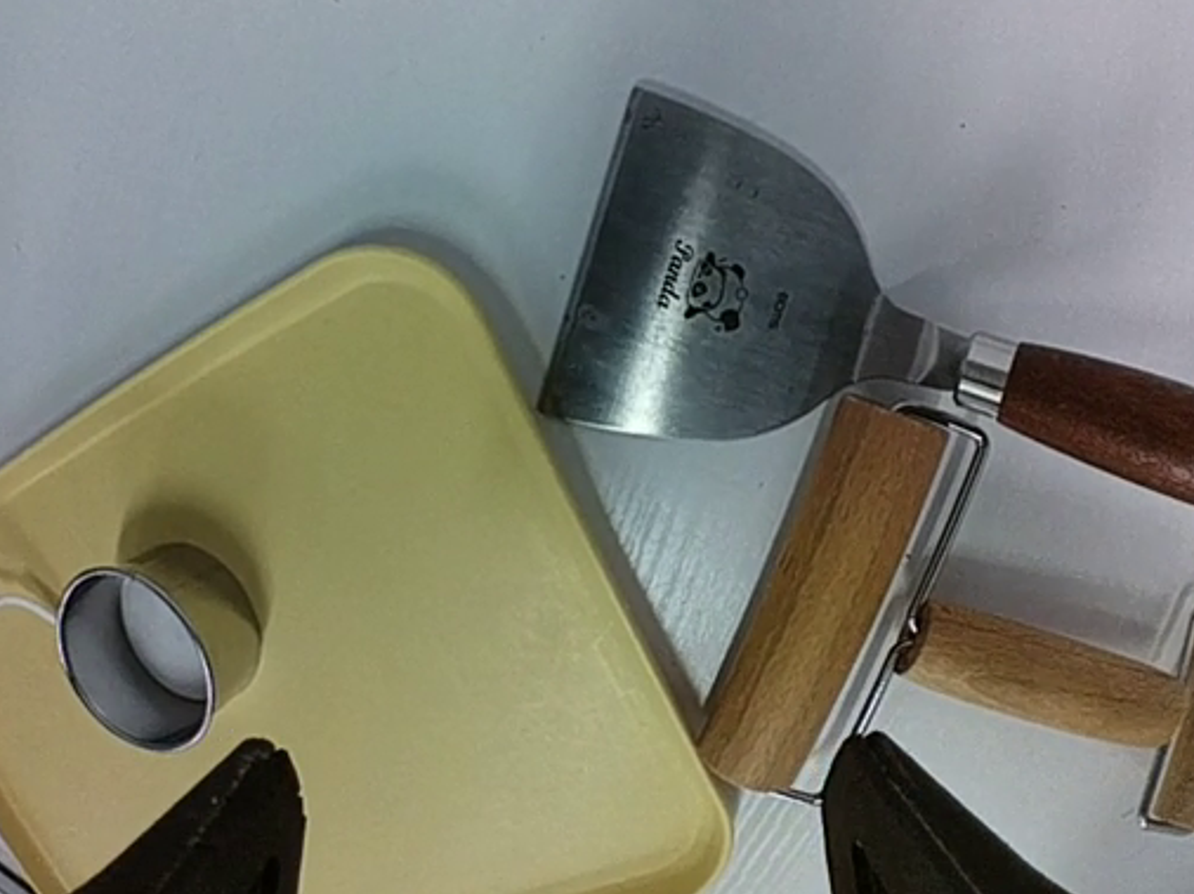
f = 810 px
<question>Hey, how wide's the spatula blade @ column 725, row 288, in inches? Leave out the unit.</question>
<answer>3.0</answer>
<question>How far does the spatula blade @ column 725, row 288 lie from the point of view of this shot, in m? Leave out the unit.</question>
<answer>0.209</answer>
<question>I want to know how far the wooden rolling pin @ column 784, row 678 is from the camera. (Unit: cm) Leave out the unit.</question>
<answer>18.9</answer>
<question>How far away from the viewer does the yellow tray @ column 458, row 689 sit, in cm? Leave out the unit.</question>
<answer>22.9</answer>
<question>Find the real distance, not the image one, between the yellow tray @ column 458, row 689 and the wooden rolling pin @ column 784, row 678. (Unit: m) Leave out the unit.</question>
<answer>0.097</answer>
